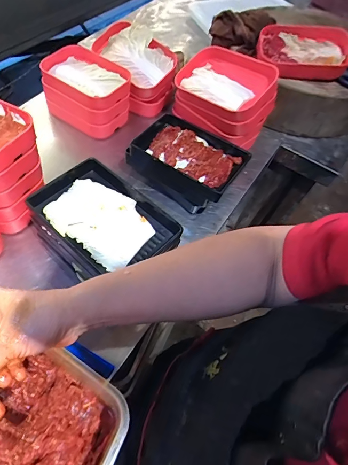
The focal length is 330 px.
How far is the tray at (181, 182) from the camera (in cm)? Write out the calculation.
Edge pixels: (139, 134), (224, 192)
Physical size: about 19.4 cm
Size in the image = sqrt((224 - 139)^2 + (192 - 134)^2) = 103 px
Depth = focal length * physical size / size in the image = 330 * 19.4 / 103 = 62.2 cm
